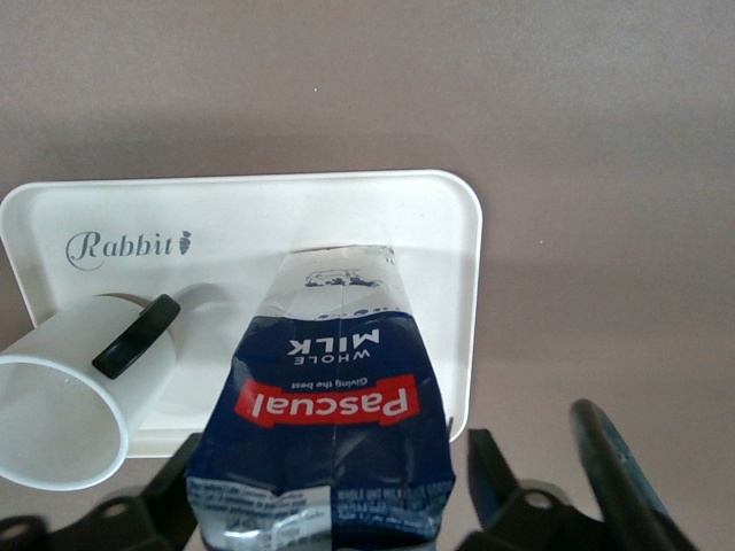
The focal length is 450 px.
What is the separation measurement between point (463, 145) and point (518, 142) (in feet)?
0.112

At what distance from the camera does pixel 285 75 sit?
258 mm

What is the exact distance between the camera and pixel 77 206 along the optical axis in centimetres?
28.3

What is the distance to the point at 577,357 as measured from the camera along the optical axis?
336mm

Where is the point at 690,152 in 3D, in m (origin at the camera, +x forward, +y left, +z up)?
(0.276, -0.201, 0.079)

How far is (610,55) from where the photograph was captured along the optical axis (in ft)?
0.836

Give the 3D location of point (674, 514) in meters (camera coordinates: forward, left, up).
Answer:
(0.403, -0.278, -0.217)

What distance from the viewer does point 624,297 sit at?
0.316 m

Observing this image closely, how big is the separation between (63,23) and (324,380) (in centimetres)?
25.6

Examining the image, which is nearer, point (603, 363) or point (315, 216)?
point (315, 216)

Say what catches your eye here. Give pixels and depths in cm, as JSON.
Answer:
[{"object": "dark blue milk", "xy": [327, 402], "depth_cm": 13.7}]

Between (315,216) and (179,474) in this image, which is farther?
(315,216)

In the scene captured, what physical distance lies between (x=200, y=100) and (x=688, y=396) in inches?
16.41

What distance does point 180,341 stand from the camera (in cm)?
32.2

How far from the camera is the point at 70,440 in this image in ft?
0.925

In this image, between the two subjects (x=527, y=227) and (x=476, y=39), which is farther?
(x=527, y=227)

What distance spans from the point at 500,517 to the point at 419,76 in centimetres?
23.4

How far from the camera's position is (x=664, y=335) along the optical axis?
0.329 metres
